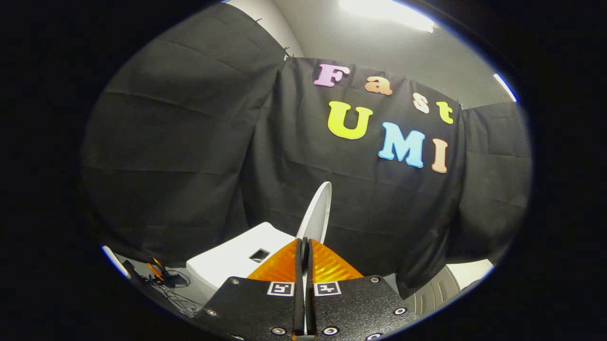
(1) In three-dimensional space, how far apart are the surface at (300, 87) and the surface at (319, 117)?
Solution: About 36.2 cm, straight-line.
(2) In three-dimensional space, how far apart are the surface at (269, 206) and the surface at (296, 202)?
Solution: About 19.2 cm, straight-line.
(3) In three-dimensional space, how far apart are the surface at (255, 93) and the surface at (360, 121)?
Solution: About 78.8 cm, straight-line.
(4) please estimate depth for the surface at (255, 93)
Solution: Estimated at 90.3 cm.
(5) i need the depth for the surface at (319, 117)
Solution: I'd estimate 104.0 cm.
(6) distance from camera to the surface at (296, 202)?
Solution: 102.2 cm from the camera.
(7) Range to the surface at (269, 206)?
Solution: The depth is 103.2 cm.
(8) From where this photo was taken, how far away is the surface at (360, 121)?
Solution: The depth is 101.6 cm.
